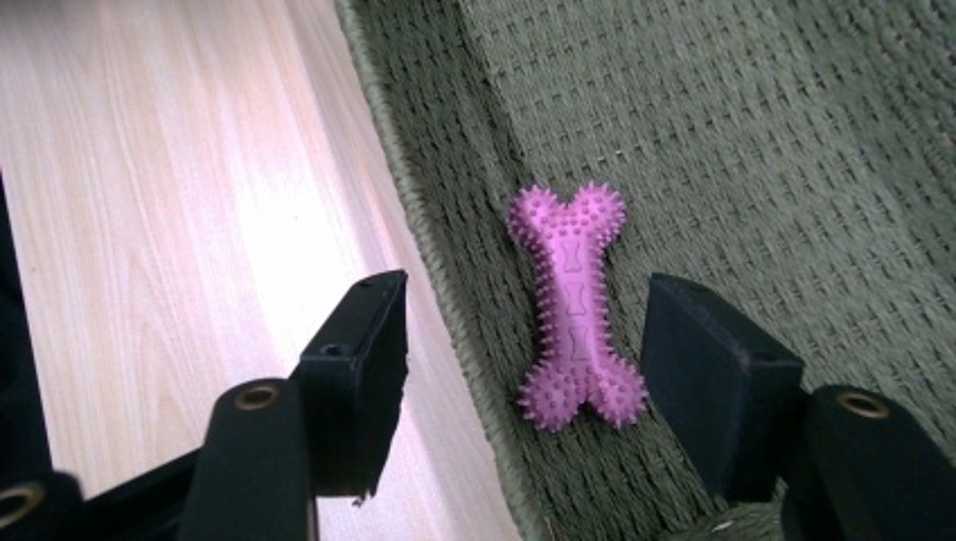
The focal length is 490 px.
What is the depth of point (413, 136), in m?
0.28
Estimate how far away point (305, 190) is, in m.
0.29
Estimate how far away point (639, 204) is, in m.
0.26
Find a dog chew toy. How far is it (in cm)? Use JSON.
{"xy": [576, 309], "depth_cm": 22.6}
